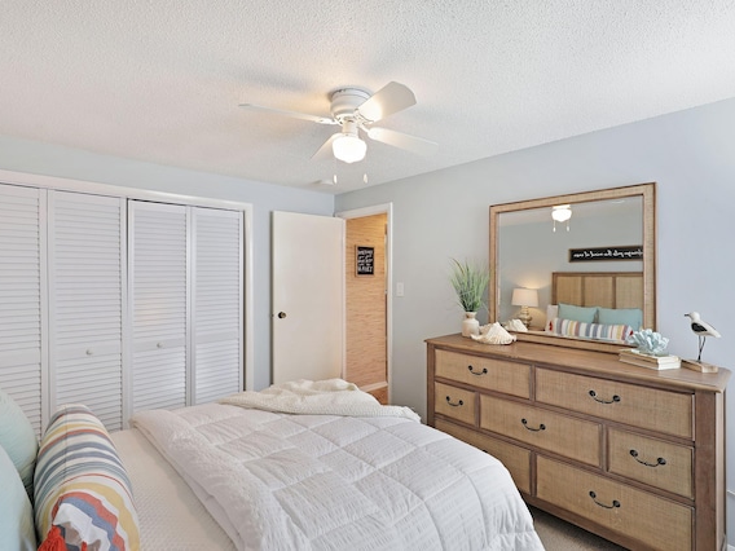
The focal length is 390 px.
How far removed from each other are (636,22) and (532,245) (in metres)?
1.50

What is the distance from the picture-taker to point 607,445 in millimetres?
1892

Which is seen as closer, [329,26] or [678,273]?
[329,26]

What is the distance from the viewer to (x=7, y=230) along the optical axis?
105 inches

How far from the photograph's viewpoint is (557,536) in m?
2.12

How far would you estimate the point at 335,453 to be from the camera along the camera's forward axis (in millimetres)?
1602

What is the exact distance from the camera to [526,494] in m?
2.21

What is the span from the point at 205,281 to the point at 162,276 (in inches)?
13.3

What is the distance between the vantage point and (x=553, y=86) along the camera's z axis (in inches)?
71.5

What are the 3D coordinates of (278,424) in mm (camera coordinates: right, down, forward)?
(-420, 716, 1903)

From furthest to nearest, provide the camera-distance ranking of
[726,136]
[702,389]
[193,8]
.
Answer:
[726,136] → [702,389] → [193,8]

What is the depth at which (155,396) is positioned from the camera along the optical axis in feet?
10.6

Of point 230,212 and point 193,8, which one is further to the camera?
point 230,212

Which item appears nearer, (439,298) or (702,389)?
(702,389)

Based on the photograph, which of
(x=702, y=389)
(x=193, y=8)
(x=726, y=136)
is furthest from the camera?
(x=726, y=136)

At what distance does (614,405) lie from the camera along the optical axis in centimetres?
186

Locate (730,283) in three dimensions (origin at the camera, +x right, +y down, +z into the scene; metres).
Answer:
(1.83, 0.04, 1.90)

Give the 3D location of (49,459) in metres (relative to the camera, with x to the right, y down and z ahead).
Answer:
(-0.97, 0.56, 1.25)

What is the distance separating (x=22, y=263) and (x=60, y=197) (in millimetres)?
504

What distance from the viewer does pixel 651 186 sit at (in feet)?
7.00

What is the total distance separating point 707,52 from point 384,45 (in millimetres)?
1290

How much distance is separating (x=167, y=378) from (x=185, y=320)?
1.59 ft

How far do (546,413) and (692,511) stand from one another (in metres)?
0.69
